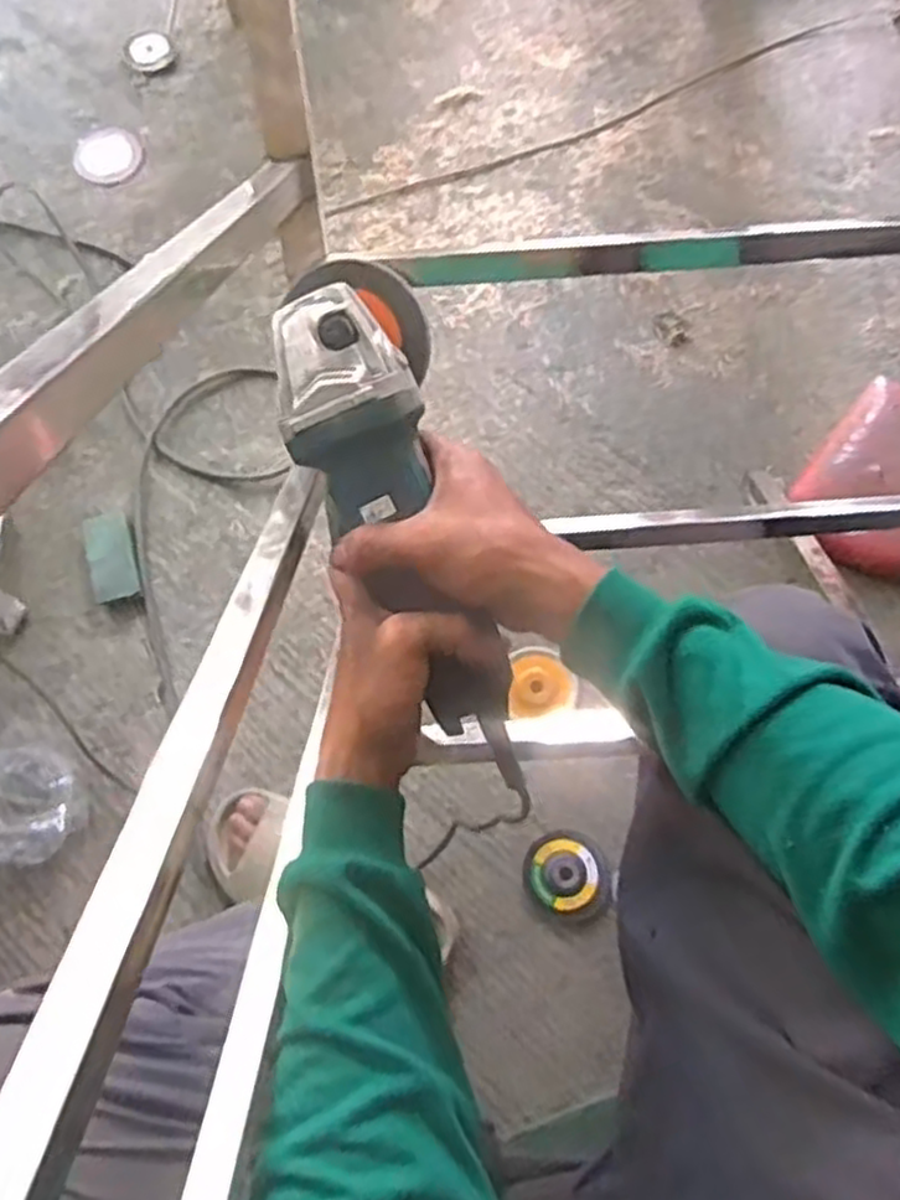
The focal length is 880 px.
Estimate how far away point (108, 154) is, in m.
1.33
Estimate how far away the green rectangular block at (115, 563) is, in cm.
110.6
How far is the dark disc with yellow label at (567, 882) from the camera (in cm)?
98.2
